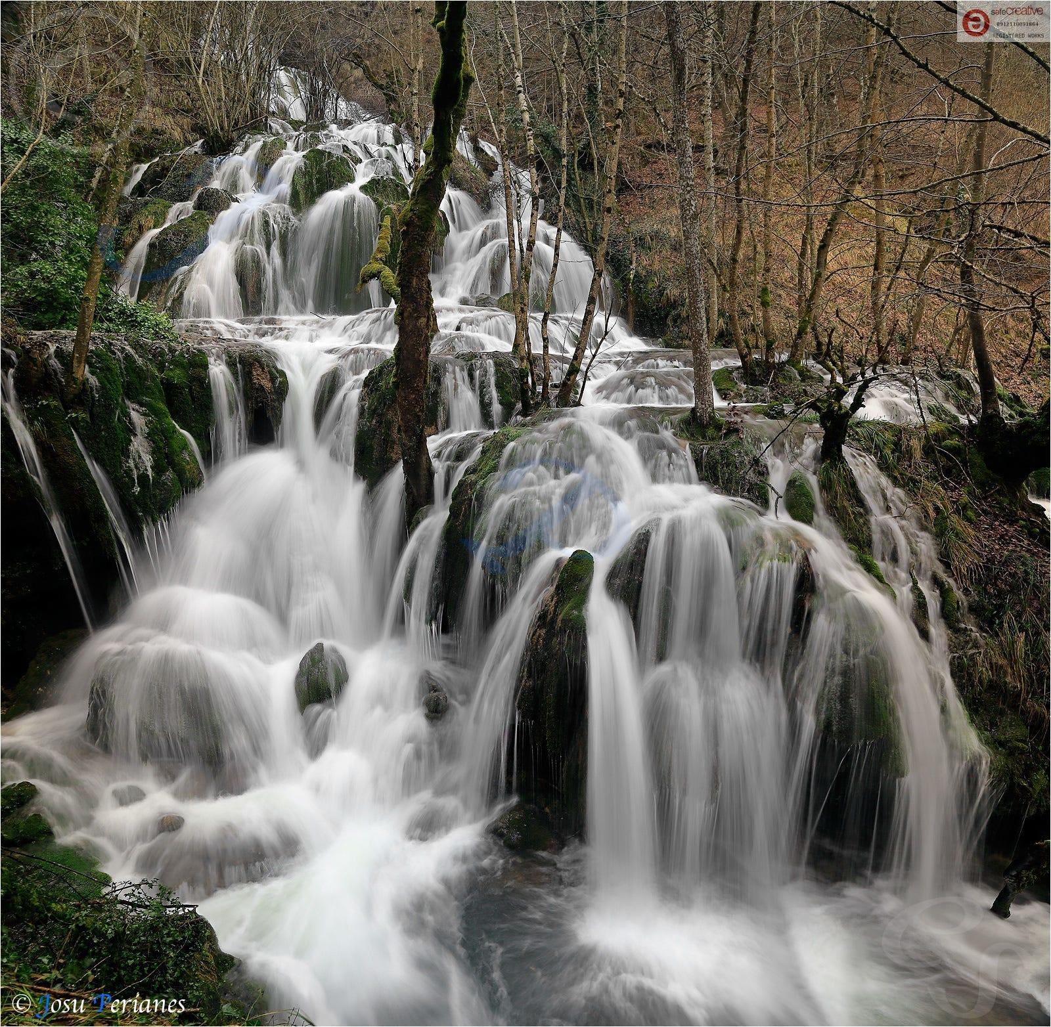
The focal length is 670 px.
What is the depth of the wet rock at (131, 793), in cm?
535.9
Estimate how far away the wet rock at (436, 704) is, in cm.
618.0
